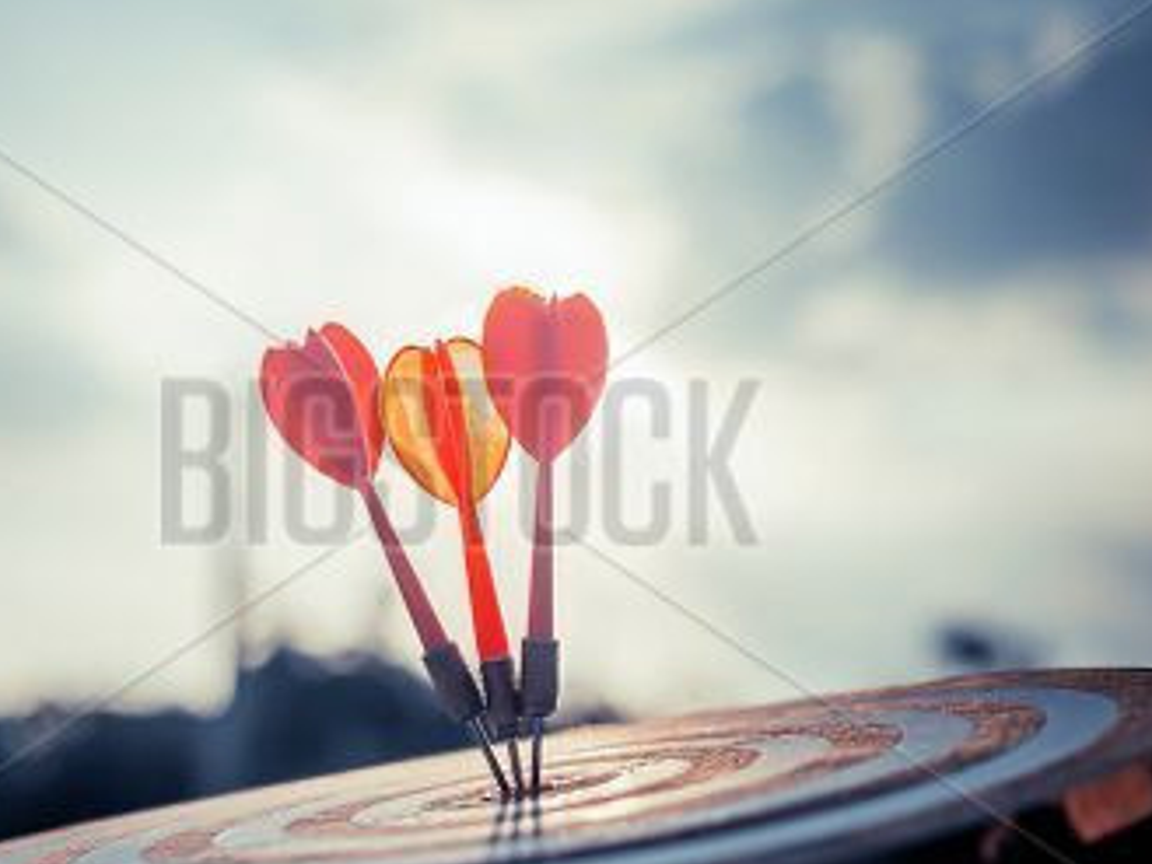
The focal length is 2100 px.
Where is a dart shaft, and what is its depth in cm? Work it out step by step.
Location: (544, 557)
Opposite edges: (540, 638), (544, 459)
Size in the image = sqrt((544 - 540)**2 + (638 - 459)**2) = 179 px
Physical size ~ 5.4 cm
Depth = focal length * physical size / size in the image = 2100 * 5.4 / 179 = 63.4 cm
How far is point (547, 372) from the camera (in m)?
0.640
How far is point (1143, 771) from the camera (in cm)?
48.7
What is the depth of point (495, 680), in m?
0.629
